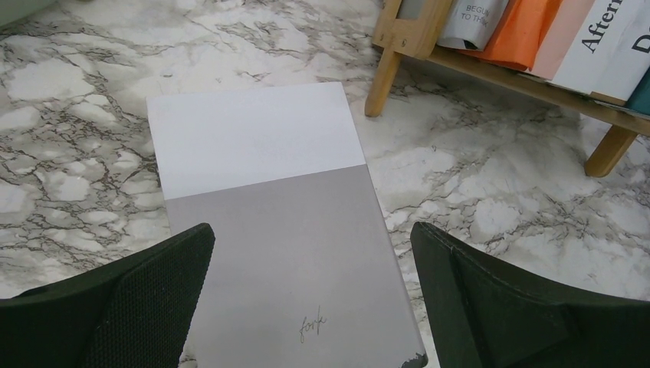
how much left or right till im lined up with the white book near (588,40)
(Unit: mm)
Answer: right 221
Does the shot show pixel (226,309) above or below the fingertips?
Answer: below
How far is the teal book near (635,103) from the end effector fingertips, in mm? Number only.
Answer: 311
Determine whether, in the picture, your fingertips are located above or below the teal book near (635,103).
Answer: below
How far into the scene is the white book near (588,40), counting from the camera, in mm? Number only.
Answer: 267
